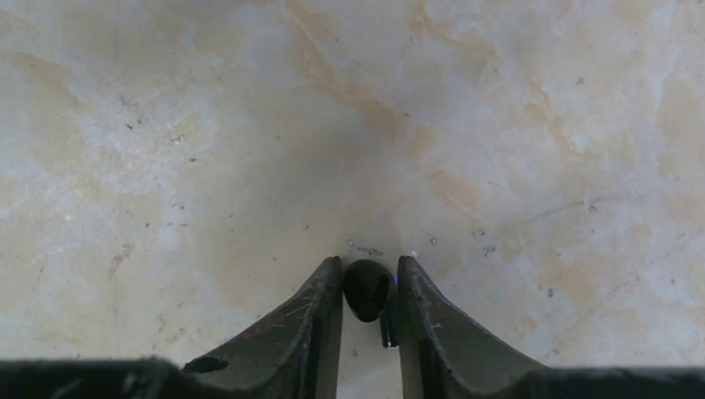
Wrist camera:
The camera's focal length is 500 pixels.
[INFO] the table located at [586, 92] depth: 0.156 m
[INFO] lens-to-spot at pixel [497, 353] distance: 0.078 m
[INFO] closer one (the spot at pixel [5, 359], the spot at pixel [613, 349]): the spot at pixel [5, 359]
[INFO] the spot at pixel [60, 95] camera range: 0.135 m
